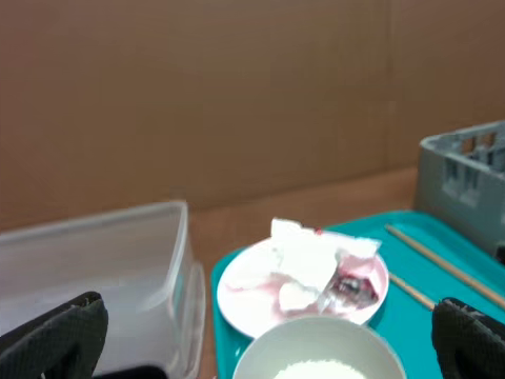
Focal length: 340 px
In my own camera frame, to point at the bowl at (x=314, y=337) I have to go down.
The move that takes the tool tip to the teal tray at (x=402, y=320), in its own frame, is 13 cm to the right, 18 cm down and 17 cm forward.
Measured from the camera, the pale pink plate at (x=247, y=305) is 37 cm away.
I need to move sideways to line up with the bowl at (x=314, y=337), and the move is 4 cm to the right.
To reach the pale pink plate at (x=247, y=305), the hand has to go left.
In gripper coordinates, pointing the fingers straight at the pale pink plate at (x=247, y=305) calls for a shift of 3 cm to the left and 20 cm down.
